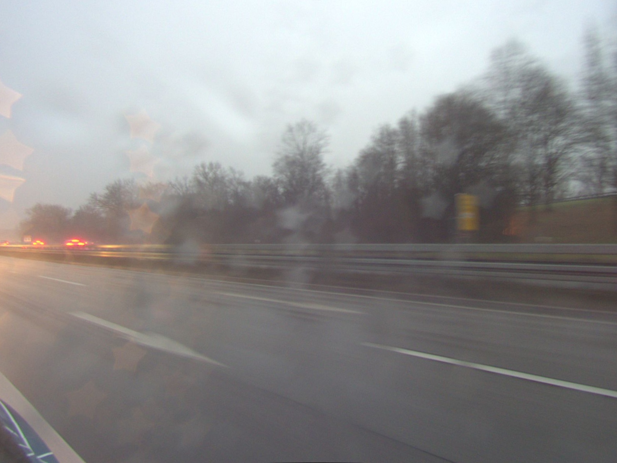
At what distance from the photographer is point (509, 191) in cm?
2833

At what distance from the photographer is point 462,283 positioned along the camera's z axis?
32.2 feet

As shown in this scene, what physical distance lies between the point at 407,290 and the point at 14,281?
50.9 ft

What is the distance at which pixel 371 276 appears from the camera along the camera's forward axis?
463 inches

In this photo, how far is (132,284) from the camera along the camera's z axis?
43.2 ft

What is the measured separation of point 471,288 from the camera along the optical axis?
8.97 meters

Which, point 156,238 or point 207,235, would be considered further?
point 156,238

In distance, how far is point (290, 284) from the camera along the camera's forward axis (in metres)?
11.7

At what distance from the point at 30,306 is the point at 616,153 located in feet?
110

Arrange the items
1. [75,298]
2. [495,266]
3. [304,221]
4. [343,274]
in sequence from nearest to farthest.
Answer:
[495,266] → [75,298] → [343,274] → [304,221]

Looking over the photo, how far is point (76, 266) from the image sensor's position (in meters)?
25.5

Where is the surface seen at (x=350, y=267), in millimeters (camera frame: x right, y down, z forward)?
(1249, 1053, 11362)

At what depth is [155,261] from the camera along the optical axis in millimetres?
19682

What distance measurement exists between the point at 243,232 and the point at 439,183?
94.4 feet

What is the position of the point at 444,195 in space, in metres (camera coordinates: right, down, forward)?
(13.07, -3.32, 36.68)

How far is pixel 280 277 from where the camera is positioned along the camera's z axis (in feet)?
42.3

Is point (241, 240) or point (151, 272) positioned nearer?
point (151, 272)

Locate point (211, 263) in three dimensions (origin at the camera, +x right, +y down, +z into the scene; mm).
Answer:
(-4087, 1318, 16311)

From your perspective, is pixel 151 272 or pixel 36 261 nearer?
pixel 151 272

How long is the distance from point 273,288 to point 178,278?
583 centimetres

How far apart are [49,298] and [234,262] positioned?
6.27 metres

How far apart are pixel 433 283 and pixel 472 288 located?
1292mm

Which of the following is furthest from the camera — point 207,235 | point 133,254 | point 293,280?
point 207,235
